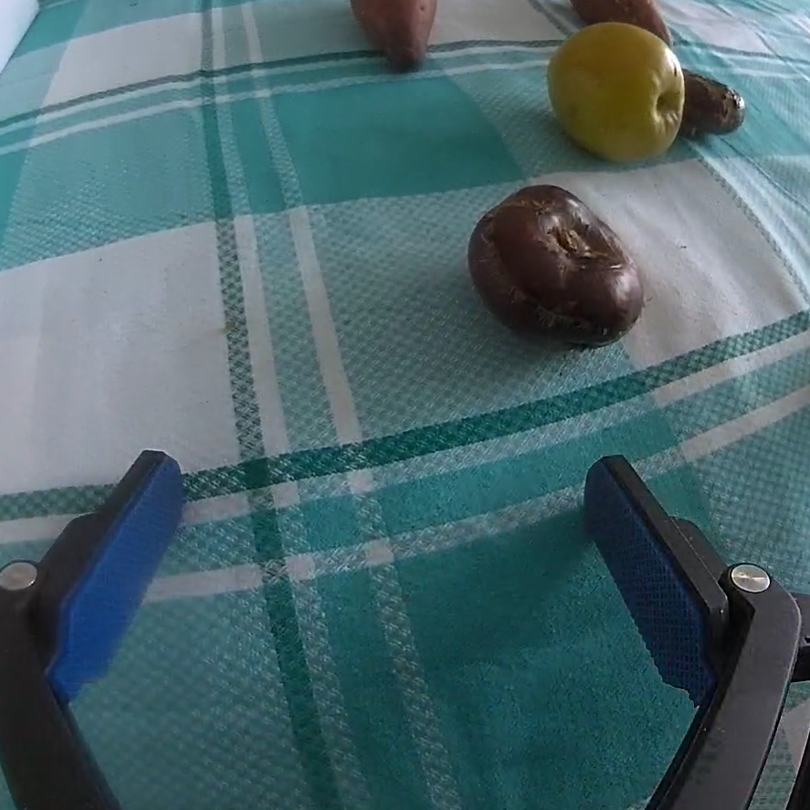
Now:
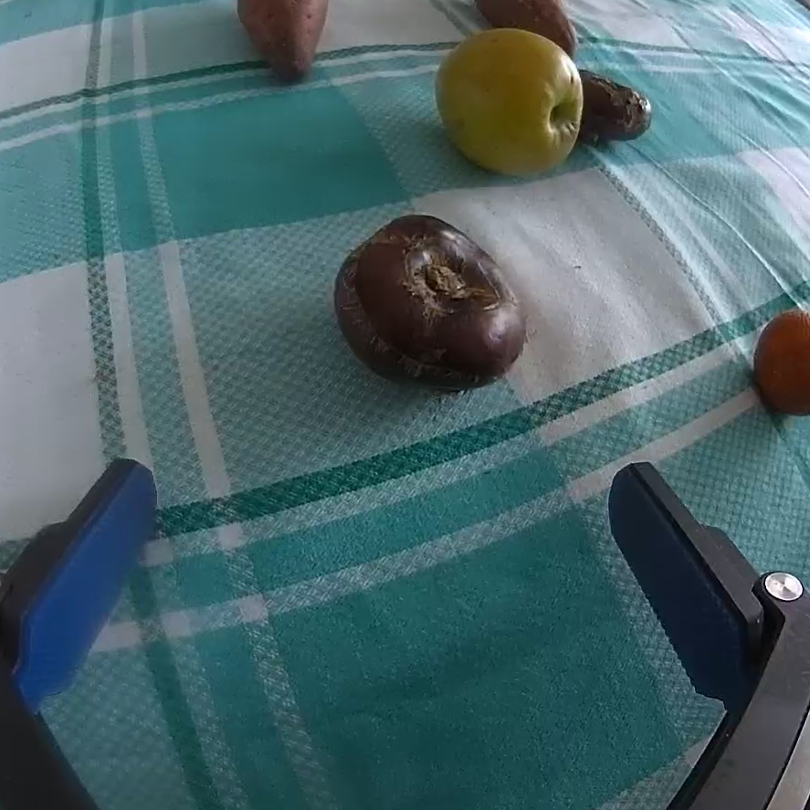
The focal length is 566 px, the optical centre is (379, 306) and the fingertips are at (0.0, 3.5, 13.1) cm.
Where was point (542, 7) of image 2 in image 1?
[639, 9]
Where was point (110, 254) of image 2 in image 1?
[239, 215]
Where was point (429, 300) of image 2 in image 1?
[562, 256]
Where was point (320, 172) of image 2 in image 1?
[439, 151]
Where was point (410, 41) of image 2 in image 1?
[514, 38]
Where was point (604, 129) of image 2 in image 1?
[701, 122]
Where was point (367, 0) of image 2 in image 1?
out of view
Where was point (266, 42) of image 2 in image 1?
[380, 32]
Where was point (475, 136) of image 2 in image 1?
[586, 122]
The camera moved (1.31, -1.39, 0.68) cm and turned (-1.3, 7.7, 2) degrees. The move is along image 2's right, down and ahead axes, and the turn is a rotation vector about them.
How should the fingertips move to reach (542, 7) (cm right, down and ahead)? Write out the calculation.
In image 1: (639, 9)
Lens distortion: too large to triangulate
Depth ≈ 23.5 cm
Right of the camera ≈ 7.8 cm
Down from the camera ≈ -14.2 cm
Offset = (right, down, depth) - fingertips = (7.8, -14.2, 23.5) - (0.0, 3.5, 13.1) = (7.8, -17.7, 10.4) cm
Would the fingertips close on that exact spot? no
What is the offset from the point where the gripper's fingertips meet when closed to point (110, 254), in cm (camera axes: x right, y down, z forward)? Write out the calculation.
In image 1: (239, 215)
Lens distortion: large, but it has little effect on this depth
With the camera's turn undone = (239, 215) rotated by (1.3, -7.7, -2) degrees = (151, 204)
Parallax in y = 204 - 254 = -50 px
Pixels from centre = 204 - 306 = -102 px
Depth = (focal length · move down - pixels from centre · move ahead) / parallax = (566 · (-1.39) - (-102) · 0.68) / (-50) = (-786.74 - (-69.36)) / (-50) = -717.38 / (-50) = 14.3 cm
Right of the camera ≈ -7.4 cm
Down from the camera ≈ -1.4 cm
Offset = (right, down, depth) - fingertips = (-7.4, -1.4, 14.3) - (0.0, 3.5, 13.1) = (-7.4, -4.9, 1.2) cm
Would the fingertips close on that exact spot? no
